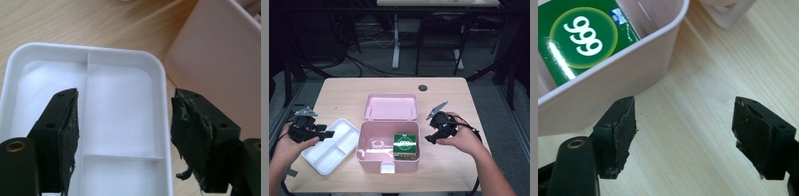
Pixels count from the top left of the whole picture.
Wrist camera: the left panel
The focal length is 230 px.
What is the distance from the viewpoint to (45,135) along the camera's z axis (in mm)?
71

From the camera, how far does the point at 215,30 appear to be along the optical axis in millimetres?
179

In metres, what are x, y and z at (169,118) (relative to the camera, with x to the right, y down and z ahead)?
(0.041, 0.022, 0.254)

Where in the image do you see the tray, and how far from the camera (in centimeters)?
(14, 75), 22.4 centimeters

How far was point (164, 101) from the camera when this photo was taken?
0.777ft

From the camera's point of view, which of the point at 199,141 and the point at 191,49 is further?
the point at 191,49

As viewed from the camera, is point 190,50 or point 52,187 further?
point 190,50

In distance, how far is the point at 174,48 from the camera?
0.238 meters

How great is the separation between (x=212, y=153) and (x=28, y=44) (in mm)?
213

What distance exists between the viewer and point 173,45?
239 millimetres

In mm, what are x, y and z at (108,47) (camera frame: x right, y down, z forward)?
(-27, -60, 272)

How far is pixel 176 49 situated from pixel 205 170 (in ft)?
0.556

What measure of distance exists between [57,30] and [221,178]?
0.244 meters

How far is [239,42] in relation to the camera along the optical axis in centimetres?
16.8

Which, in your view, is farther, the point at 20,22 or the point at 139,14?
the point at 139,14

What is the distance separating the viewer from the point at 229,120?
8.2 cm

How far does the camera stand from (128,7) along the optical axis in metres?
0.299

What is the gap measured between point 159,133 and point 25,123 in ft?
0.442

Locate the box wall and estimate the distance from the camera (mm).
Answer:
(232, 84), 196 mm
